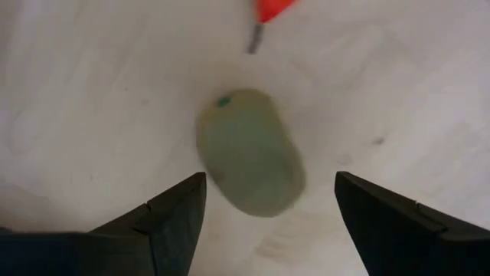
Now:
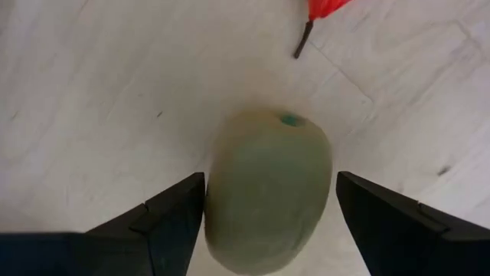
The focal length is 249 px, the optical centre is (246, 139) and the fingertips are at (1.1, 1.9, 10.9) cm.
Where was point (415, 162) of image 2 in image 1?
[356, 135]
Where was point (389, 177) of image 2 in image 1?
[336, 147]
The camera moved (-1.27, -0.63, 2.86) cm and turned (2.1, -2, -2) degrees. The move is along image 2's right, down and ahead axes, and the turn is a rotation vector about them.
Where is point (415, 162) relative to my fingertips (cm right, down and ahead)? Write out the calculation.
In image 1: (356, 135)
Lens distortion: small
Corrected for the turn = (356, 135) rotated by (-2.1, 2, 2) degrees = (367, 148)
Disparity in x = 367 - 415 = -48 px
Pixels from centre = 367 - 246 = 121 px
Depth = (focal length * move right - pixels from centre * move ahead) / disparity = (249 * (-1.27) - 121 * 2.86) / (-48) = (-316.23 - 346.06) / (-48) = -662.29 / (-48) = 13.8 cm
Right of the camera = (x - centre x) * depth / focal length = (415 - 246) * 13.8 / 249 = 9.4 cm
Down from the camera = (y - centre y) * depth / focal length = (162 - 139) * 13.8 / 249 = 1.3 cm
Offset = (right, down, depth) - fingertips = (9.4, 1.3, 13.8) - (1.1, 1.9, 10.9) = (8.3, -0.6, 2.9) cm
Between the fingers? no
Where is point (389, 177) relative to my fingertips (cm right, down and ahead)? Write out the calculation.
In image 1: (336, 147)
Lens distortion: small
Corrected for the turn = (336, 147) rotated by (-2.1, 2, 2) degrees = (346, 160)
Disparity in x = 346 - 389 = -43 px
Pixels from centre = 346 - 246 = 100 px
Depth = (focal length * move right - pixels from centre * move ahead) / disparity = (249 * (-1.27) - 100 * 2.86) / (-43) = (-316.23 - 286) / (-43) = -602.23 / (-43) = 14.0 cm
Right of the camera = (x - centre x) * depth / focal length = (389 - 246) * 14.0 / 249 = 8.0 cm
Down from the camera = (y - centre y) * depth / focal length = (177 - 139) * 14.0 / 249 = 2.1 cm
Offset = (right, down, depth) - fingertips = (8.0, 2.1, 14.0) - (1.1, 1.9, 10.9) = (6.9, 0.2, 3.1) cm
Between the fingers? no
